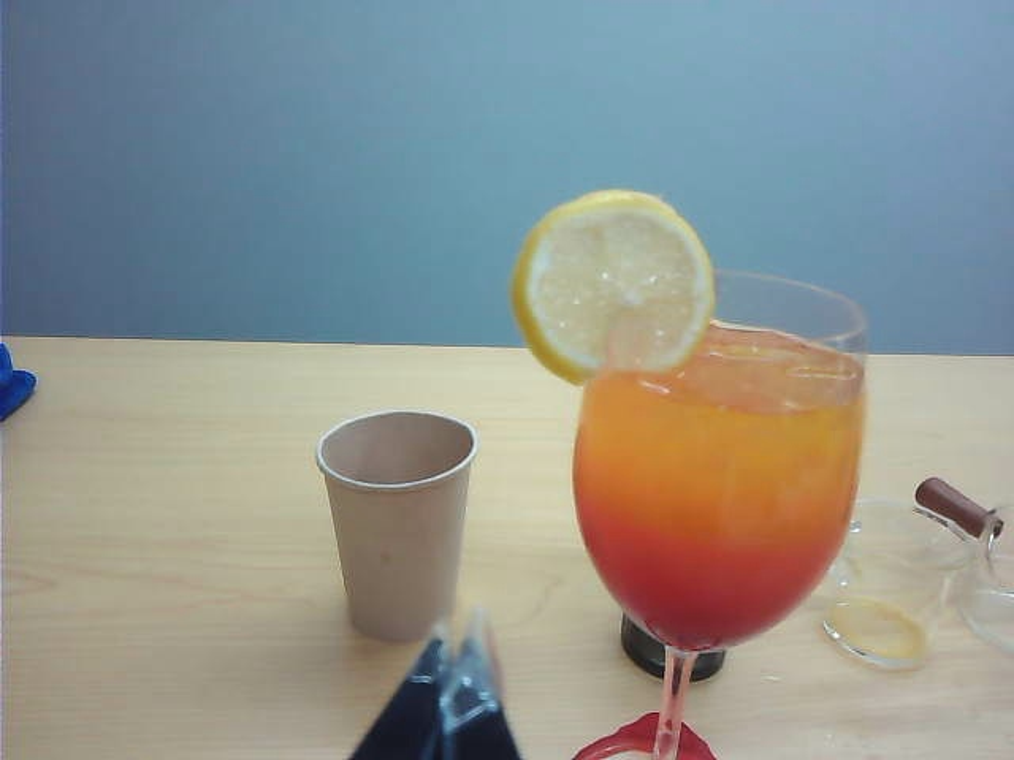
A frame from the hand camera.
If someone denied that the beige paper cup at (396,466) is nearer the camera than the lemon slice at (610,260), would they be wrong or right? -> right
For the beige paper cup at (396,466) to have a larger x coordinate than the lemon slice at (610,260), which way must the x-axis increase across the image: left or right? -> left
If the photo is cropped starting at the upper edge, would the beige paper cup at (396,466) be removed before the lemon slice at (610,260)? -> no
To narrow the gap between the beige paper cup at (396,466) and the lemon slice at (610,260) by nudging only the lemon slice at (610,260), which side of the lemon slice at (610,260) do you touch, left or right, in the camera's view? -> right
